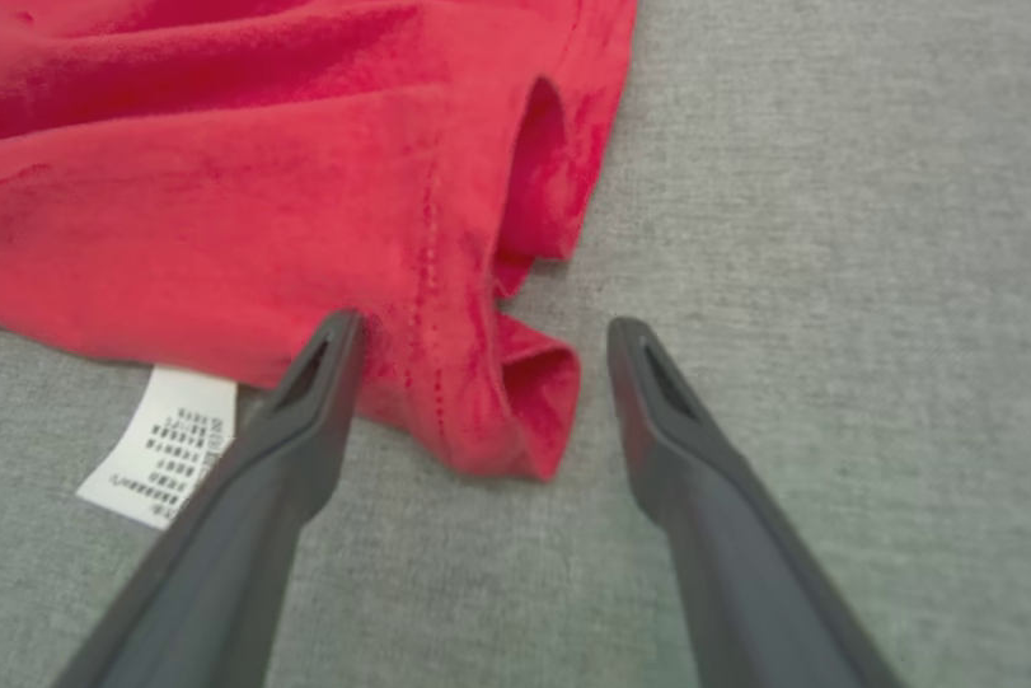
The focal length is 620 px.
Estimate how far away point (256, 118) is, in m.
0.130
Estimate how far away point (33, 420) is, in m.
0.128
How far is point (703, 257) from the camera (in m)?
0.116
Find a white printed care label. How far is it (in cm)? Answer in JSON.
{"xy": [172, 447], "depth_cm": 11.7}
